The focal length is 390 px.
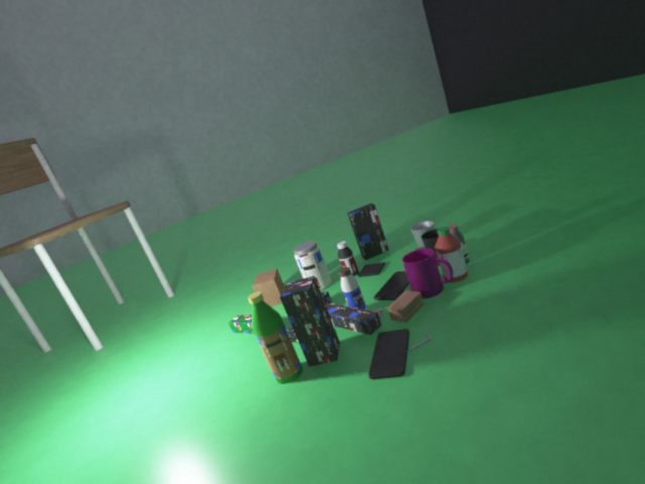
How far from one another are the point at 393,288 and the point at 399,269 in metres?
0.137

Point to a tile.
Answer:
(371, 269)

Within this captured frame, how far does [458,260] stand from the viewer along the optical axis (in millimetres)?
1005

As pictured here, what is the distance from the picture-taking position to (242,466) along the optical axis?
68.6cm

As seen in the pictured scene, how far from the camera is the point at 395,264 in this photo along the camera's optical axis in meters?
1.259

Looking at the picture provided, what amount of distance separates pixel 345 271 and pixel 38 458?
0.851 meters

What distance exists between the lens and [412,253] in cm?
104.3

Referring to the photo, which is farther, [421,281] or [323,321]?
[421,281]

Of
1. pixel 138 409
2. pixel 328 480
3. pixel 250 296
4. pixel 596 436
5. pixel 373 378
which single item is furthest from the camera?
pixel 138 409

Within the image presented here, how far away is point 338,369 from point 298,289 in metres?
0.192

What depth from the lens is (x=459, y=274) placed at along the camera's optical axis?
101.6cm

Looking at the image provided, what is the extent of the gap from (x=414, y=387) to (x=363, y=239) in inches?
27.37

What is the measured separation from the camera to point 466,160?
2.280m

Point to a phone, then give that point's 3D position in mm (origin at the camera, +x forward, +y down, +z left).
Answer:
[390, 354], at (822, 235, -142)

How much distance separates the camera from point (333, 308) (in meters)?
1.040

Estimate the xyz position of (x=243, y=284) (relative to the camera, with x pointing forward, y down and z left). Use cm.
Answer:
(158.9, 17.3, 32.0)

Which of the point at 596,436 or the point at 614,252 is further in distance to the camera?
the point at 614,252

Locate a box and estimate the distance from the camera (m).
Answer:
(269,286), 1.263 m

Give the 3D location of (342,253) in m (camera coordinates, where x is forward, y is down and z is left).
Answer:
(1.265, 0.037, -0.063)

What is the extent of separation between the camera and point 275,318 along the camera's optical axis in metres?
0.838
